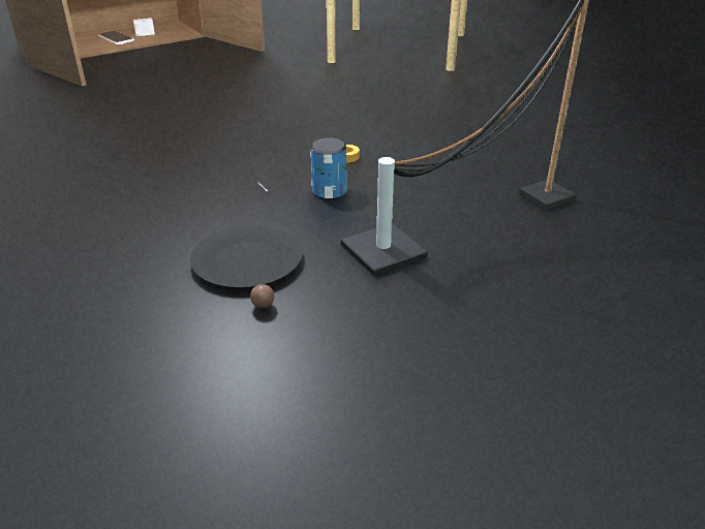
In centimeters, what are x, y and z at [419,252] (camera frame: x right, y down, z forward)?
(12.1, -2.2, 121.1)

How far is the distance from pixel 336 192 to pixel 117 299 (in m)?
0.502

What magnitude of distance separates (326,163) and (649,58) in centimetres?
137.9

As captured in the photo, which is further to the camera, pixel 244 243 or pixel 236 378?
pixel 244 243

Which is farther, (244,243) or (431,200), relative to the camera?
(431,200)

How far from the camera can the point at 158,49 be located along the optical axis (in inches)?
89.05

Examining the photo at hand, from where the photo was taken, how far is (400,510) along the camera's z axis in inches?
30.93

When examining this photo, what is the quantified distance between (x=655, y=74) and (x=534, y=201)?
956 millimetres

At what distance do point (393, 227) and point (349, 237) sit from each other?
0.090 metres

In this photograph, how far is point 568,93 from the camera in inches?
50.28

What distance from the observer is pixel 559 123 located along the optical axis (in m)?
1.313

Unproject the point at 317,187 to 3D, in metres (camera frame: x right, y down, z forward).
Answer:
(-0.072, -0.161, 1.392)

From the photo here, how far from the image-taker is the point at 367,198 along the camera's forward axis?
1406mm

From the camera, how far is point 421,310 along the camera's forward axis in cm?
109.7

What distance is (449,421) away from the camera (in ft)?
2.955

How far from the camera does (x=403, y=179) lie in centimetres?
147.9

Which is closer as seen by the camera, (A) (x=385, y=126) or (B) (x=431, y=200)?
(B) (x=431, y=200)
